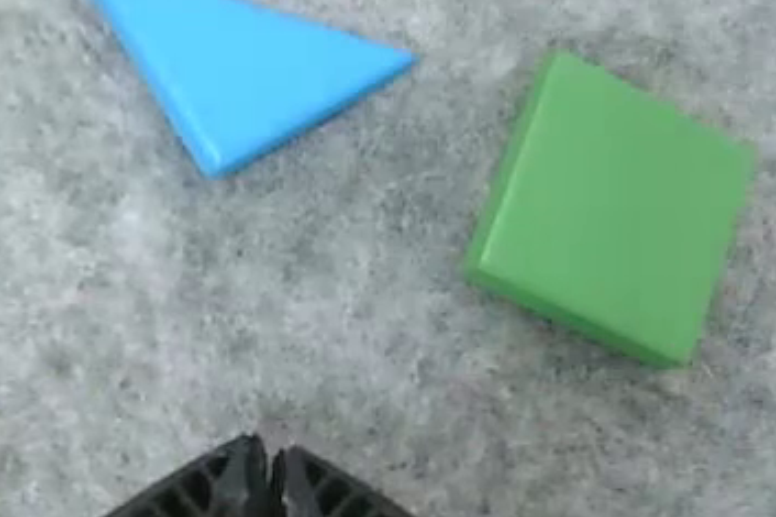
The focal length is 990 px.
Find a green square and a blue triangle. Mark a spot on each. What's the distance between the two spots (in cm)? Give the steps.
Green square: at (603, 234), depth ≈ 14.2 cm
Blue triangle: at (242, 75), depth ≈ 13.6 cm
Offset in the image plane ≈ 5.5 cm
Depth offset = 14.2 − 13.6 = 0.6 cm
Total distance = √(offset in the image plane² + depth offset²) = √(5.5² + 0.6²) = 5.5 cm
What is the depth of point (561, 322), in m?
0.14
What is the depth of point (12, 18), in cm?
13.9
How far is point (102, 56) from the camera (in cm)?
14.1
